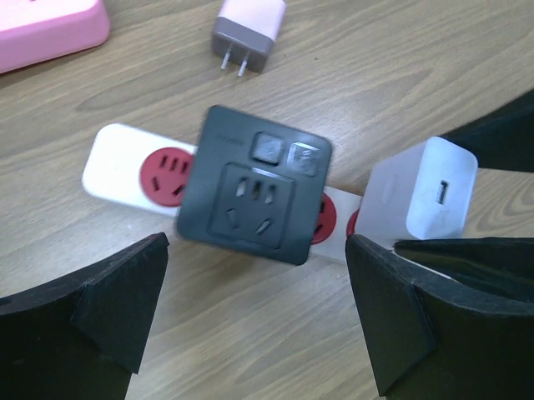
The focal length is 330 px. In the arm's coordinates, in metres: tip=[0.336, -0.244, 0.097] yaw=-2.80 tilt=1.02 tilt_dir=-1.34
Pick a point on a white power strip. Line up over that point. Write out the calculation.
White power strip: pixel (121, 147)
Going straight down, the gripper lands at: (256, 240)
Offset right in the picture ≈ -0.075 m
Offset up in the picture ≈ 0.057 m
Picture right, in the arm's axes = (cos(yaw), sin(yaw)) = (cos(-2.80), sin(-2.80)) = (-0.942, -0.335)
Picture up, in the arm's axes = (-sin(yaw), cos(yaw)) = (0.335, -0.942)
Move = offset right × picture right + offset up × picture up = -0.075 × (-0.942, -0.335) + 0.057 × (0.335, -0.942) = (0.090, -0.029) m
New position = tip + move = (0.336, -0.244) + (0.090, -0.029) = (0.426, -0.273) m
Distance to move = √(0.090² + (-0.029)²) = 0.095 m
Already lined up (within 0.02 m)? 0.095 ≥ 0.02, so no
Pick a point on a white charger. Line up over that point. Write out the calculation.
White charger: pixel (420, 189)
Going straight down, the gripper lands at: (256, 240)
Offset right in the picture ≈ 0.081 m
Offset up in the picture ≈ 0.024 m
Picture right, in the arm's axes = (cos(yaw), sin(yaw)) = (cos(-2.80), sin(-2.80)) = (-0.942, -0.335)
Picture up, in the arm's axes = (-sin(yaw), cos(yaw)) = (0.335, -0.942)
Move = offset right × picture right + offset up × picture up = 0.081 × (-0.942, -0.335) + 0.024 × (0.335, -0.942) = (-0.068, -0.050) m
New position = tip + move = (0.336, -0.244) + (-0.068, -0.050) = (0.268, -0.294) m
Distance to move = √((-0.068)² + (-0.050)²) = 0.084 m
Already lined up (within 0.02 m)? 0.084 ≥ 0.02, so no
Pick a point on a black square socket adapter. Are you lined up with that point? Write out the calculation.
Black square socket adapter: pixel (251, 202)
Going straight down, the gripper lands at: (256, 240)
Offset right in the picture ≈ -0.003 m
Offset up in the picture ≈ 0.017 m
Picture right, in the arm's axes = (cos(yaw), sin(yaw)) = (cos(-2.80), sin(-2.80)) = (-0.942, -0.335)
Picture up, in the arm's axes = (-sin(yaw), cos(yaw)) = (0.335, -0.942)
Move = offset right × picture right + offset up × picture up = -0.003 × (-0.942, -0.335) + 0.017 × (0.335, -0.942) = (0.009, -0.015) m
New position = tip + move = (0.336, -0.244) + (0.009, -0.015) = (0.345, -0.259) m
Distance to move = √(0.009² + (-0.015)²) = 0.017 m
Lined up (within 0.02 m)? 0.017 < 0.02, so yes
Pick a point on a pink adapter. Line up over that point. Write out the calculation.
Pink adapter: pixel (247, 25)
Going straight down, the gripper lands at: (256, 240)
Offset right in the picture ≈ 0.001 m
Offset up in the picture ≈ 0.142 m
Picture right, in the arm's axes = (cos(yaw), sin(yaw)) = (cos(-2.80), sin(-2.80)) = (-0.942, -0.335)
Picture up, in the arm's axes = (-sin(yaw), cos(yaw)) = (0.335, -0.942)
Move = offset right × picture right + offset up × picture up = 0.001 × (-0.942, -0.335) + 0.142 × (0.335, -0.942) = (0.047, -0.134) m
New position = tip + move = (0.336, -0.244) + (0.047, -0.134) = (0.383, -0.378) m
Distance to move = √(0.047² + (-0.134)²) = 0.142 m
Already lined up (within 0.02 m)? 0.142 ≥ 0.02, so no
